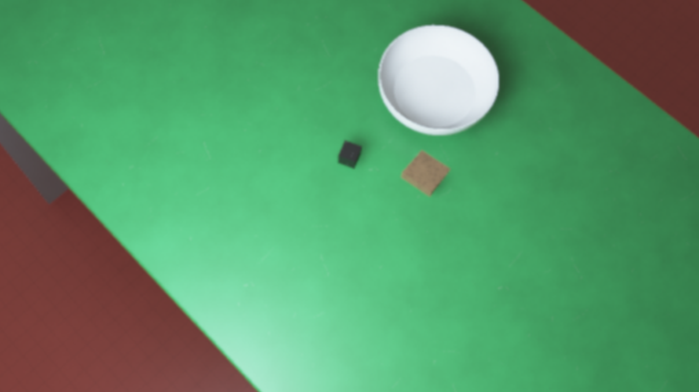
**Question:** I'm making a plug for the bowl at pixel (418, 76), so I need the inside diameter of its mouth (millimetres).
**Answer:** 158

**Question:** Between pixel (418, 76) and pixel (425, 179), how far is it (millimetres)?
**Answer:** 158

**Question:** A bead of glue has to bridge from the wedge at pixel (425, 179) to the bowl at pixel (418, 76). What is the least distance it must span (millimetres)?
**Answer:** 26

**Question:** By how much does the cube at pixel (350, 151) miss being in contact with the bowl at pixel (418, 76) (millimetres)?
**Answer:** 60

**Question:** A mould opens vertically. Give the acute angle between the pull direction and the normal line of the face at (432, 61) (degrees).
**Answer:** 2

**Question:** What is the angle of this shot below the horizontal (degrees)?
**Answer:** 69

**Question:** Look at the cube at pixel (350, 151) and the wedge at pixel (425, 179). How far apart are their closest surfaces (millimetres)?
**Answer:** 62

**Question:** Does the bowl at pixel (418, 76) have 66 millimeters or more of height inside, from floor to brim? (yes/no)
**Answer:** no

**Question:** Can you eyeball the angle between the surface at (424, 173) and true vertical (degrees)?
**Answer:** 71

